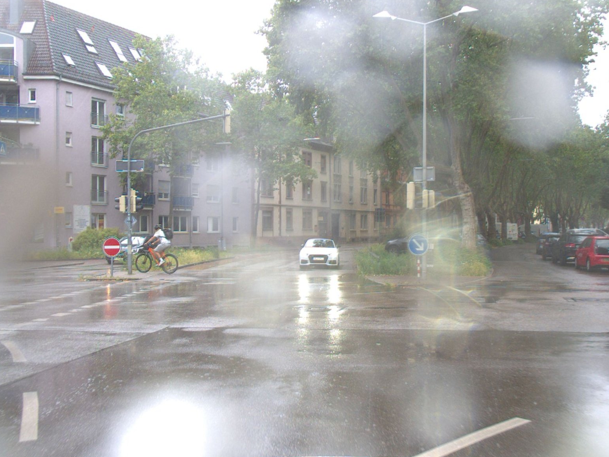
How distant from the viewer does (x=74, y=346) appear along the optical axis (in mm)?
20950

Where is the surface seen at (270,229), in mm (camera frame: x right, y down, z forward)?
(-3604, 137, 67396)

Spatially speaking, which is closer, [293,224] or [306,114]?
[306,114]

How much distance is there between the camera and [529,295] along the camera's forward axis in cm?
1537

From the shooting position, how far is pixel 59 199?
44.8 meters

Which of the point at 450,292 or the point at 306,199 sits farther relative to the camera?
the point at 306,199

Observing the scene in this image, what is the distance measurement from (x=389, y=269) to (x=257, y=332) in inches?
600

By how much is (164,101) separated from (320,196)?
35.2 meters

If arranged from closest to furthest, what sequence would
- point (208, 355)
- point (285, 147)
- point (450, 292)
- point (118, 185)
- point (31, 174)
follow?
point (208, 355) → point (450, 292) → point (31, 174) → point (118, 185) → point (285, 147)

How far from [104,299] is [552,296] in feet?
46.7

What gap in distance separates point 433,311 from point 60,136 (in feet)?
113

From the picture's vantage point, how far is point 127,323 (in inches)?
849

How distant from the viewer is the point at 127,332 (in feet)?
70.4

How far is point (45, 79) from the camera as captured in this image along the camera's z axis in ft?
146

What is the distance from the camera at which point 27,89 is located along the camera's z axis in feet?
146

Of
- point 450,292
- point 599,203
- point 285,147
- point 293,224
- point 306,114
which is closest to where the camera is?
point 450,292

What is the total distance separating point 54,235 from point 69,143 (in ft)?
21.3

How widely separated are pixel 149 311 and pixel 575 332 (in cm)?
1564

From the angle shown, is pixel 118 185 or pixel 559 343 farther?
pixel 118 185

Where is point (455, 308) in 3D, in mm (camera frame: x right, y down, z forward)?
(4530, 2294, 19097)

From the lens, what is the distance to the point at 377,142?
49046mm

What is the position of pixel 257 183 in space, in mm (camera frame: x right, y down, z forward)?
(-4829, -4479, 65378)

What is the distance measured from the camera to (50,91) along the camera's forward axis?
44.6 metres
